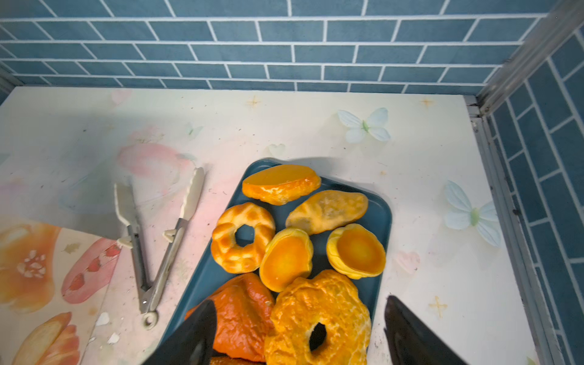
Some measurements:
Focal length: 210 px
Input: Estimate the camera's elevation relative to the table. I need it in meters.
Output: The camera is at 0.347 m.
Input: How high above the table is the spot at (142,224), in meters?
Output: It's 0.000 m up.
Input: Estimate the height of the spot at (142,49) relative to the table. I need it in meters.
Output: Its height is 0.075 m.
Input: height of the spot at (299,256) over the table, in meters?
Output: It's 0.061 m up.
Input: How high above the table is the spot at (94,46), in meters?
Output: Its height is 0.078 m.
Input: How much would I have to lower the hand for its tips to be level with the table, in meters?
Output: I'd estimate 0.241 m.
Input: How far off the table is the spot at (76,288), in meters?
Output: Its height is 0.049 m.
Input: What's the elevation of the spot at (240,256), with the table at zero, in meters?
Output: It's 0.031 m up.
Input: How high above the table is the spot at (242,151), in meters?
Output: Its height is 0.000 m.
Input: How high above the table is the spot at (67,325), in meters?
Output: It's 0.043 m up.
